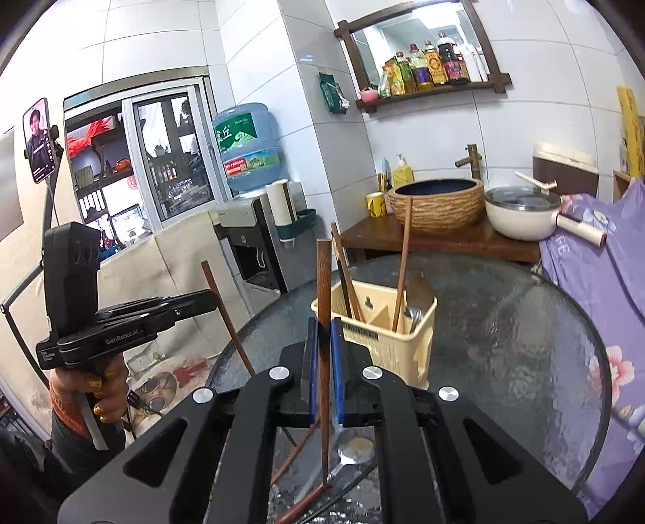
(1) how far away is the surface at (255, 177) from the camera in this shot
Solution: About 994 mm
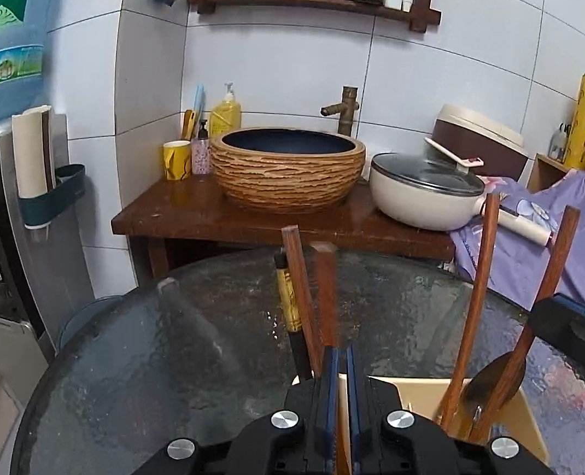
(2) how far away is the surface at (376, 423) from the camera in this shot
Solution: About 73 mm
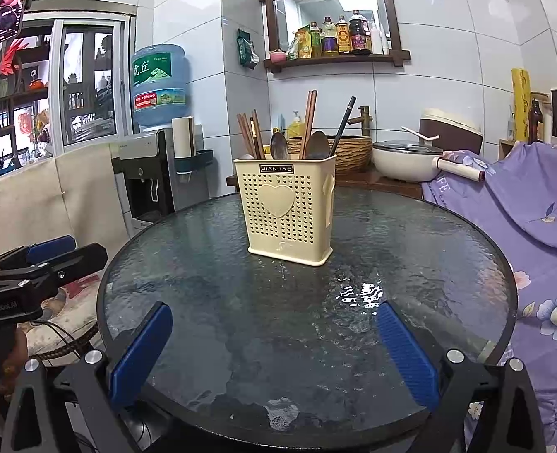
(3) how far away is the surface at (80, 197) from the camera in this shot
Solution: About 890 mm
